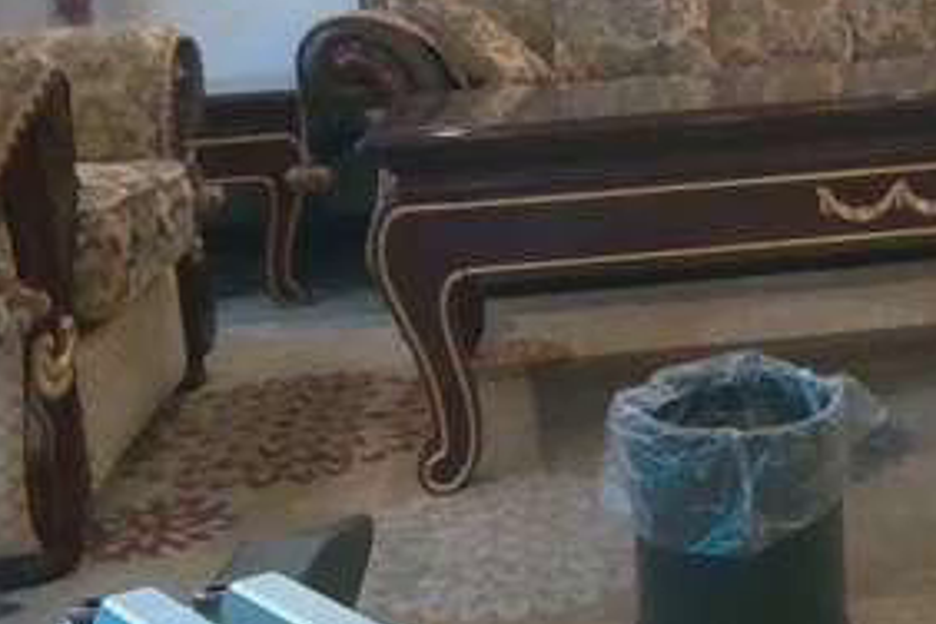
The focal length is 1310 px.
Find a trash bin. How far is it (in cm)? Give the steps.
Pixel: (731, 446)
Opposite edges: (625, 501), (841, 501)
Size in pixels = 841 − 625 = 216 px
Actual size ≈ 20.9 cm
Depth = focal length × actual size / size in pixels = 1310 × 20.9 / 216 = 126.8 cm
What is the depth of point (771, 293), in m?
2.886
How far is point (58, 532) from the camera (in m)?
1.608
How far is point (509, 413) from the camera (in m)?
2.173
